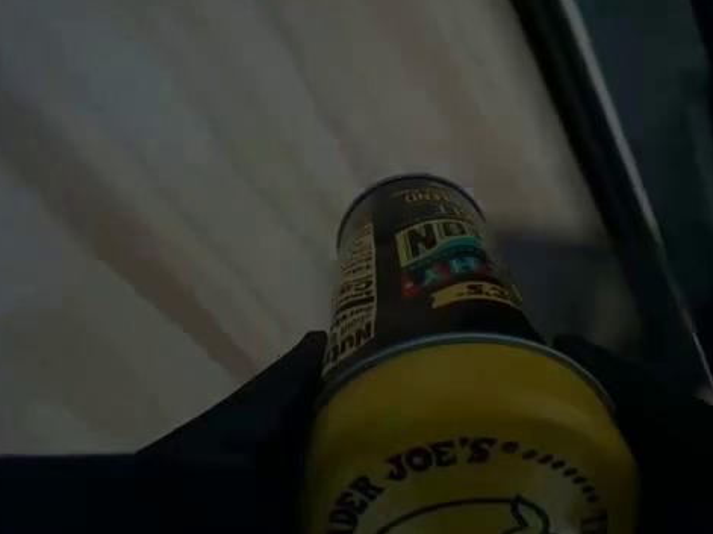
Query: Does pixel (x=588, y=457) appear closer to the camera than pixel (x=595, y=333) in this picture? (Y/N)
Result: Y
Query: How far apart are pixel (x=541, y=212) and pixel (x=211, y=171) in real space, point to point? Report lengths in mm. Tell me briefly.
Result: A string stretched from pixel (x=541, y=212) to pixel (x=211, y=171) would measure 210 millimetres.
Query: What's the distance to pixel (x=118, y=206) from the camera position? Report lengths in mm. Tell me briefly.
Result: Measured from the camera, pixel (x=118, y=206) is 265 millimetres away.
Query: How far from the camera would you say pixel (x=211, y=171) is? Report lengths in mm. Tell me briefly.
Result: Along the camera's viewing axis, pixel (x=211, y=171) is 270 millimetres out.
